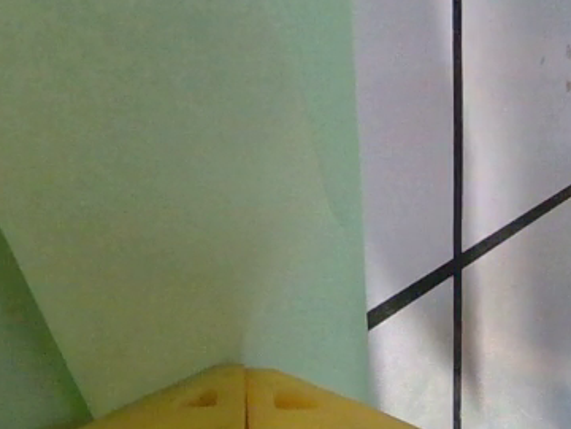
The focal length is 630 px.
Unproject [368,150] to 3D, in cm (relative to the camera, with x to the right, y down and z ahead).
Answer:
(1.5, -1.2, 11.4)

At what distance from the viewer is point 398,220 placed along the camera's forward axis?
0.412 ft

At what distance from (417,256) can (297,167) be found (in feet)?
0.16

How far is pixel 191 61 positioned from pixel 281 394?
0.04 metres

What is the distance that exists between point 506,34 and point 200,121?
0.318 feet

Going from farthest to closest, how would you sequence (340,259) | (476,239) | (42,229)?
(476,239) → (340,259) → (42,229)

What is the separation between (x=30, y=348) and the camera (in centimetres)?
7.0

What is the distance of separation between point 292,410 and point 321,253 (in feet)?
0.10

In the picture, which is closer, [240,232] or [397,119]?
[240,232]

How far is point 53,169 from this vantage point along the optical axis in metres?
0.07

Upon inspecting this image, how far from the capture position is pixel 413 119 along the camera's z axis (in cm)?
12.4

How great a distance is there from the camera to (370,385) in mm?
128

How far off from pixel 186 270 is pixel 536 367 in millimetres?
147

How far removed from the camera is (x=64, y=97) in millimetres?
65

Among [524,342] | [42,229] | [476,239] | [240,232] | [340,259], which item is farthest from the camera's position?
[524,342]

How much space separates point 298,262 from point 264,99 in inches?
1.05

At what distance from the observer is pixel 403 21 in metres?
0.12

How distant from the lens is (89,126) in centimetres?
6.8

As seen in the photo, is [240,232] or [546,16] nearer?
[240,232]

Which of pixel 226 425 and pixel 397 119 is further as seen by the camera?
pixel 397 119

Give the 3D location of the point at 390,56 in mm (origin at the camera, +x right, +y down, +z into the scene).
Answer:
(19, -29, 115)

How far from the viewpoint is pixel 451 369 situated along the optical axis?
6.02 inches

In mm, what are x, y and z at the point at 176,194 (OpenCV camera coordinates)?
(-14, -3, 78)
